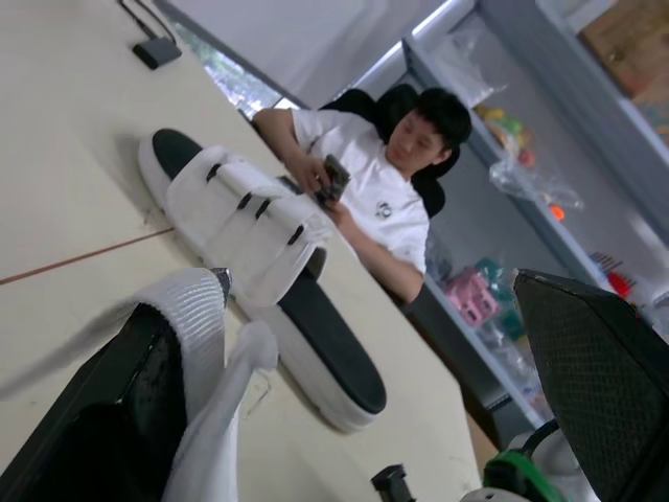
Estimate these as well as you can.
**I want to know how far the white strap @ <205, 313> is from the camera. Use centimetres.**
7.8 centimetres

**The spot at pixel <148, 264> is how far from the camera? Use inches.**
9.0 inches

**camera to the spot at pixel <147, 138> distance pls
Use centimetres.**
28.2 centimetres

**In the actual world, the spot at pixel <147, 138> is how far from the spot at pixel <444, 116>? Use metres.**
0.927 metres

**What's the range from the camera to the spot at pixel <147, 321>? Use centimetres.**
6.8 centimetres

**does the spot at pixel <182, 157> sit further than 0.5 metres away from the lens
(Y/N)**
N

